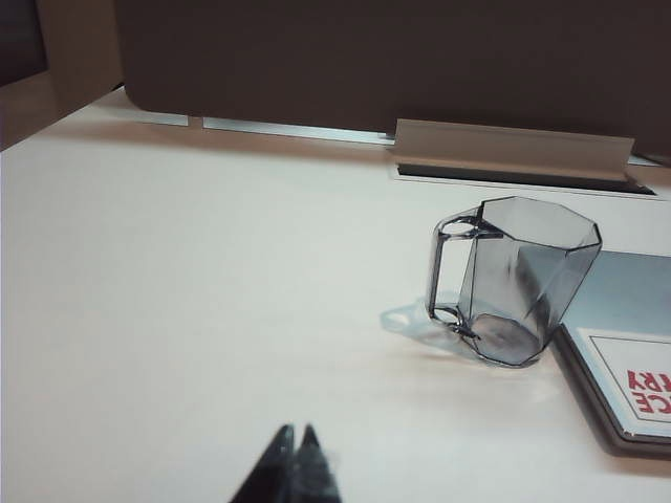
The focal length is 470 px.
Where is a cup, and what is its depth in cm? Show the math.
Position in the image: (535, 248)
Opposite edges: (434, 234), (568, 306)
Span in the image = sqrt((568 - 434)^2 + (306 - 234)^2) = 152 px
Actual span ≈ 10.0 cm
Depth = focal length * actual span / span in the image = 470 * 10.0 / 152 = 30.9 cm
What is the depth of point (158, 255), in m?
0.431
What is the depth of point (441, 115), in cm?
73.5
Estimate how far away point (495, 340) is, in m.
0.336
